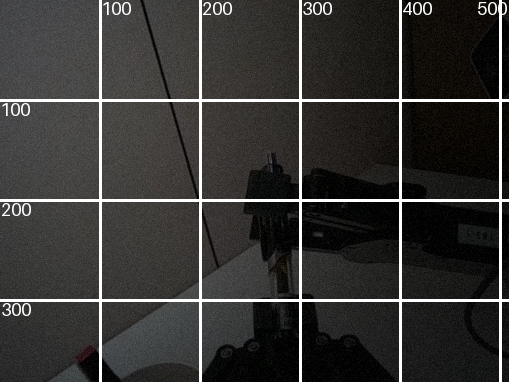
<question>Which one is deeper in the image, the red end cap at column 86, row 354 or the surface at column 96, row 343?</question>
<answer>The surface at column 96, row 343, by depth.</answer>
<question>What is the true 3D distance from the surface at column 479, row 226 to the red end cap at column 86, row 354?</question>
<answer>Around 9.7 inches, point to point.</answer>
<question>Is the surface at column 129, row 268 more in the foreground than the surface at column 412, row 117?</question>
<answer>yes</answer>
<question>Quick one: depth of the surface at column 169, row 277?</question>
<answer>It's 20.9 inches away.</answer>
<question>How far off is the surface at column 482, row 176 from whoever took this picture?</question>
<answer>Looks like 30.3 inches.</answer>
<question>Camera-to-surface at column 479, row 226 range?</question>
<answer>It's roughly 7.2 inches from the lens.</answer>
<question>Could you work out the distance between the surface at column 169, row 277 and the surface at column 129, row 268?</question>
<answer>Somewhere around 2.4 inches.</answer>
